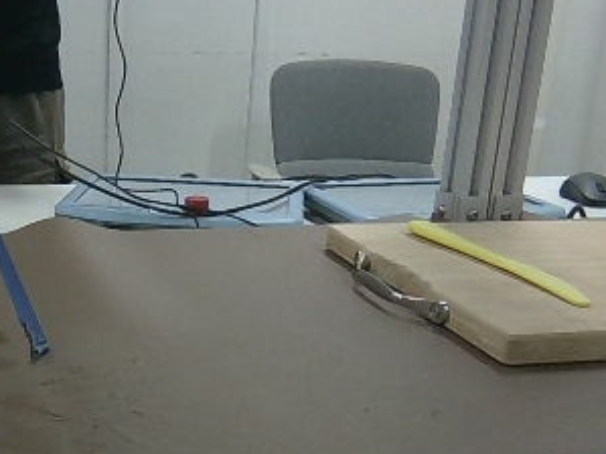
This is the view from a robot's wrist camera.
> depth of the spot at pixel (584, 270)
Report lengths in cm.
63.5 cm.
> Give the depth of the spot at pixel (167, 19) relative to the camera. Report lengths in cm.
262.9 cm.
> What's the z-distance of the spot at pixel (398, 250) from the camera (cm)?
64.8 cm.
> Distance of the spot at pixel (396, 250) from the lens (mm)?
648 mm.
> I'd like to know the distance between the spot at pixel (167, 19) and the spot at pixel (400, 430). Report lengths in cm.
234.4 cm.
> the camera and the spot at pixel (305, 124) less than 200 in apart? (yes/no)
Yes.
